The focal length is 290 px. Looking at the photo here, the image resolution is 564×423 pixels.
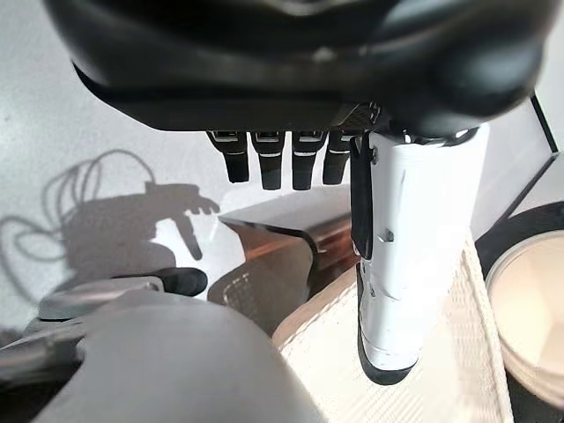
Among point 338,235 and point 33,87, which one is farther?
point 33,87

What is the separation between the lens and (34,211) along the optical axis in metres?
0.522

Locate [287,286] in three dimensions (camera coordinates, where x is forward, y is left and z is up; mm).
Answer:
(725, 5, -205)

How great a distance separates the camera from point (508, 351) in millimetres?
491

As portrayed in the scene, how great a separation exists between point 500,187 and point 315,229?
1383 millimetres

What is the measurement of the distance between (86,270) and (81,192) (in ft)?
0.502

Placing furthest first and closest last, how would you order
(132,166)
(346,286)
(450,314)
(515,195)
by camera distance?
(515,195), (132,166), (450,314), (346,286)

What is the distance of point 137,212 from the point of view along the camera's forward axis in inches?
23.44

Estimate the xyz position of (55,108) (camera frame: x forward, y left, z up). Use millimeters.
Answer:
(553, 457, 191)

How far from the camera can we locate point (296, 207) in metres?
0.767

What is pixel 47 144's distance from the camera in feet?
1.773

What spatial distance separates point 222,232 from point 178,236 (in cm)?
9.7

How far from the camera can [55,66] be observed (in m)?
0.561

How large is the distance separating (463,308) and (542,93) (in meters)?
1.814

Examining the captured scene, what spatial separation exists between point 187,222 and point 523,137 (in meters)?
1.742

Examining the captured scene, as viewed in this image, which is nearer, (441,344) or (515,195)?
(441,344)

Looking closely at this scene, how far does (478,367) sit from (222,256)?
20.69 inches

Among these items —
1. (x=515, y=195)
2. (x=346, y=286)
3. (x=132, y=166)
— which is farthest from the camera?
(x=515, y=195)

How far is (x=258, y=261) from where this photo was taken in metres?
0.698

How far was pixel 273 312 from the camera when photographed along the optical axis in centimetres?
70.1

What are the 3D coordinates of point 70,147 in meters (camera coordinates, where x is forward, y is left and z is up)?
(0.556, 0.430, 0.116)

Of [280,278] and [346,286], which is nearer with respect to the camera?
[346,286]

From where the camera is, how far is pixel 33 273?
514 mm
